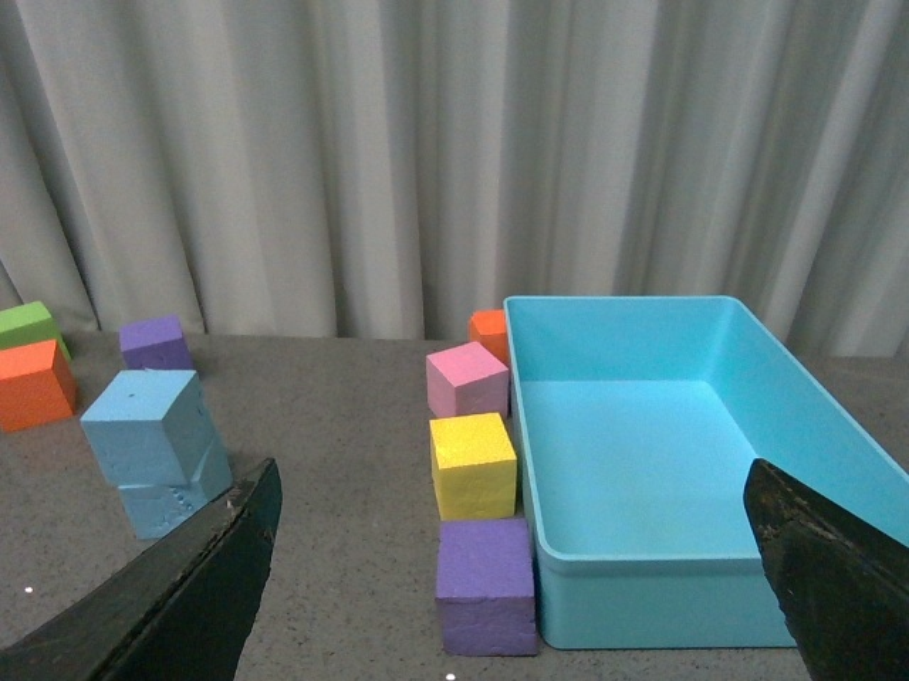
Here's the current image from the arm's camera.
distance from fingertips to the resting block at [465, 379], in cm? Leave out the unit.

42.0

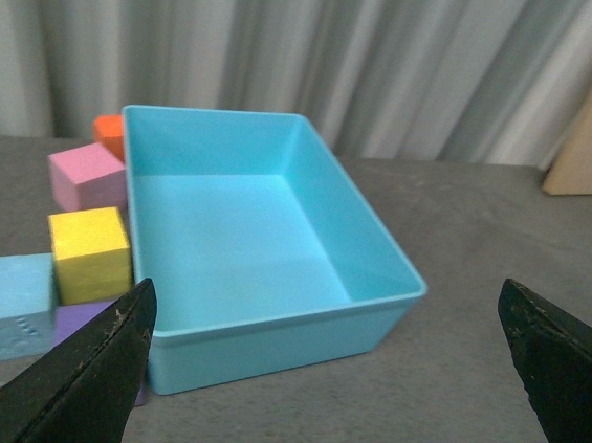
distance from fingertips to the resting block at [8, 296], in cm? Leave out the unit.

32.2

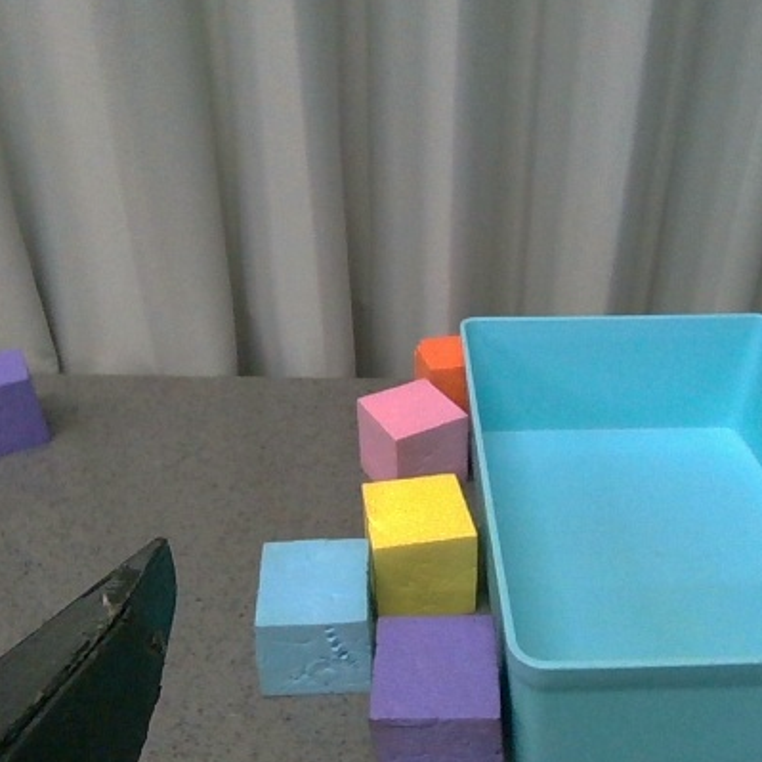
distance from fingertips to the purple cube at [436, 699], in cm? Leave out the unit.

26.6

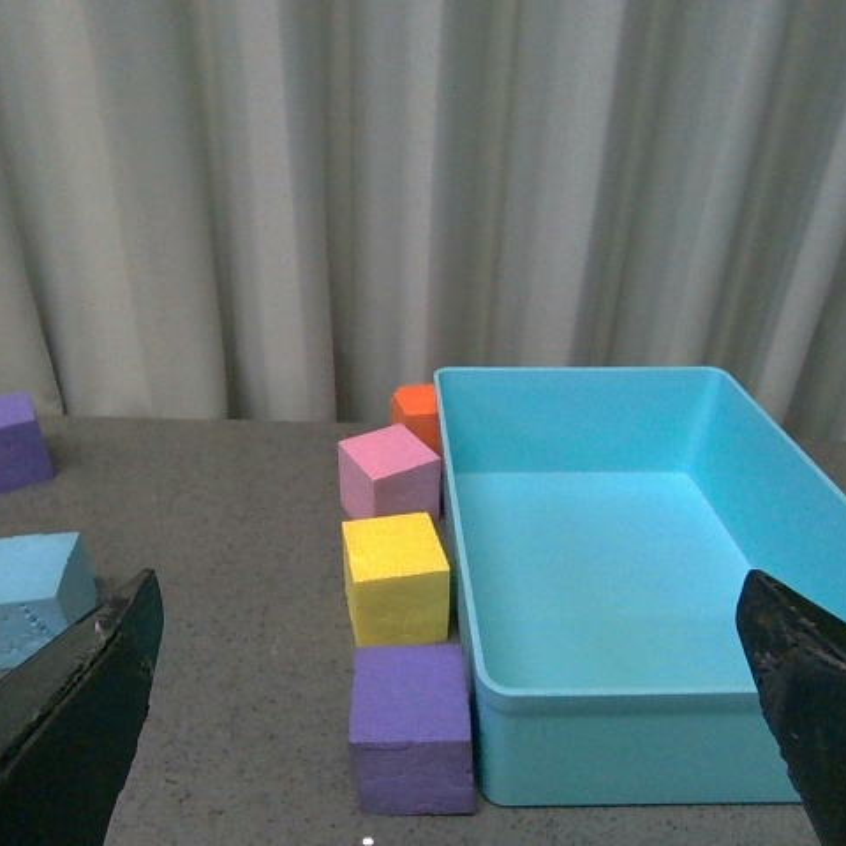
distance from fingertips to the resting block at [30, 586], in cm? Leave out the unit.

39.0

